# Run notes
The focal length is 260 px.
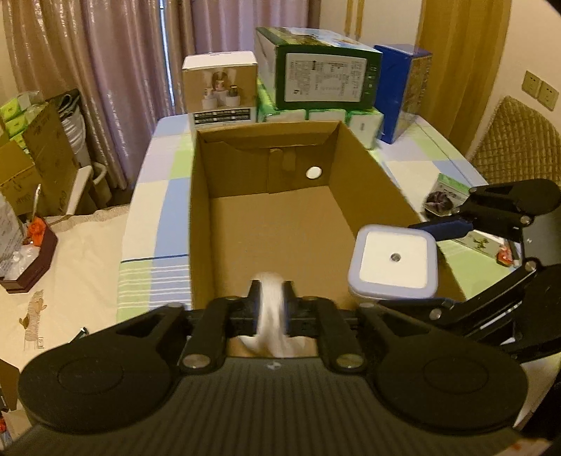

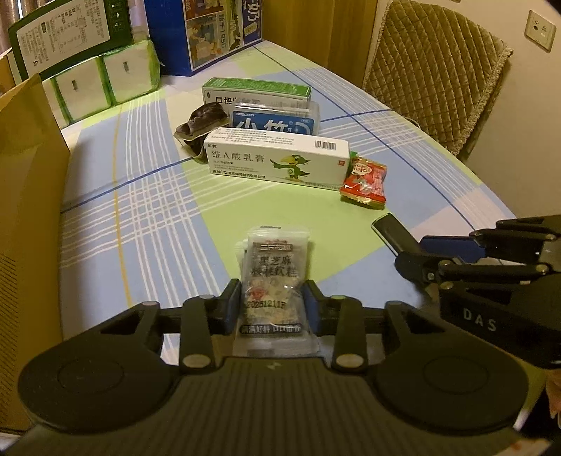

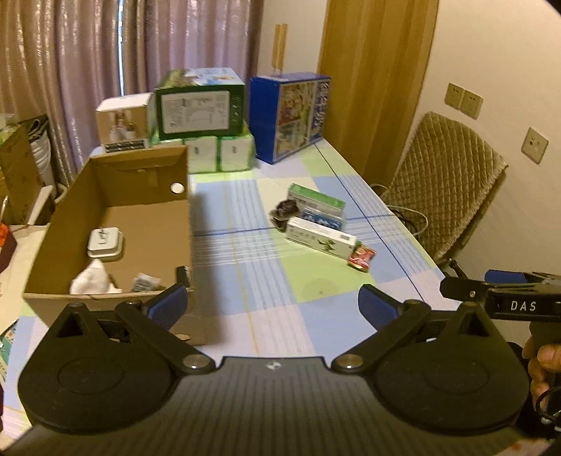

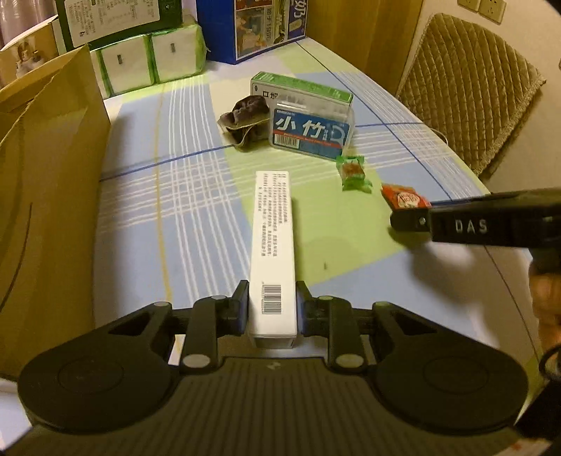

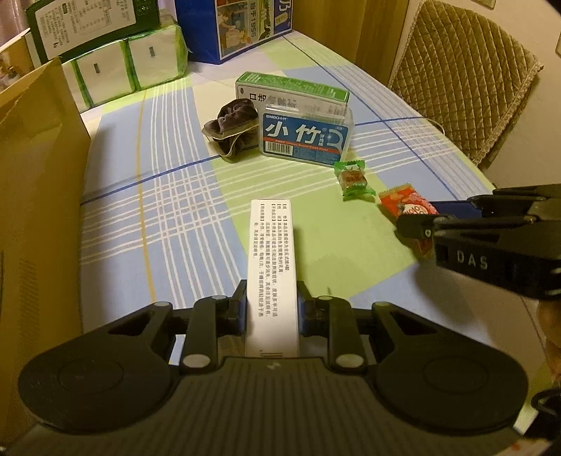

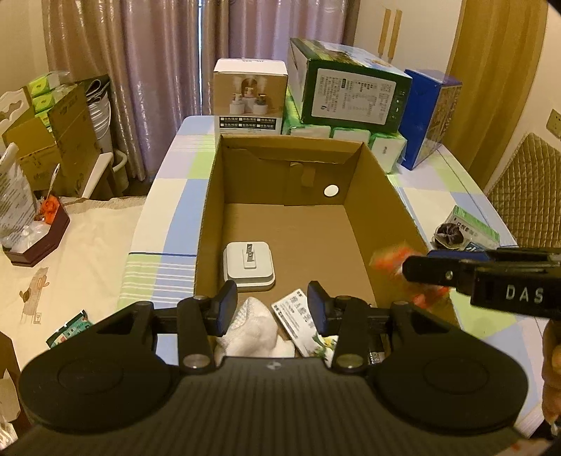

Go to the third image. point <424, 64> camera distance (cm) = 81.5
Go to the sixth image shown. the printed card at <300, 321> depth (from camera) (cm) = 26.0
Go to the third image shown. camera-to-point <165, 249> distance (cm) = 43.5
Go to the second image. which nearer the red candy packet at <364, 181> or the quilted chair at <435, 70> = red candy packet
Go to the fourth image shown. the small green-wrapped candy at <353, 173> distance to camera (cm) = 24.5
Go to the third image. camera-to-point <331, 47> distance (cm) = 71.0
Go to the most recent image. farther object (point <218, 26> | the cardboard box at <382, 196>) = point <218, 26>
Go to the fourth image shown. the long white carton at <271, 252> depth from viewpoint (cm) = 15.1
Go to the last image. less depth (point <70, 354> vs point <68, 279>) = point <70, 354>
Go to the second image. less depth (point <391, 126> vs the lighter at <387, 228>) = lighter at <387, 228>
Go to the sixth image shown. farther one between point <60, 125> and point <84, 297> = point <60, 125>
